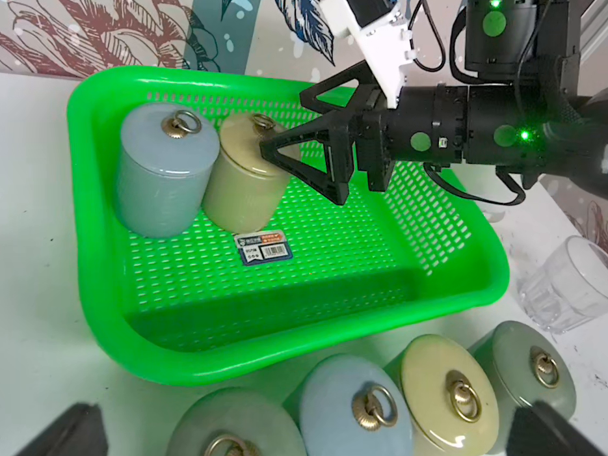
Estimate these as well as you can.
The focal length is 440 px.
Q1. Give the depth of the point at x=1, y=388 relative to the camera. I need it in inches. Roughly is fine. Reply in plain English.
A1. 12 in.

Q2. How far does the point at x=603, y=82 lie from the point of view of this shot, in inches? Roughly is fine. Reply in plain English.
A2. Depth: 29 in.

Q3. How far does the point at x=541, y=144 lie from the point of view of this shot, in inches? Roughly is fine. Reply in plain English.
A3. It's about 11 in away.

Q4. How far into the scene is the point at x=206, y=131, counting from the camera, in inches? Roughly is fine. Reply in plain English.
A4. Approximately 15 in.

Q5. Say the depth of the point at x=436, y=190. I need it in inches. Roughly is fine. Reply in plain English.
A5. I'd estimate 19 in.

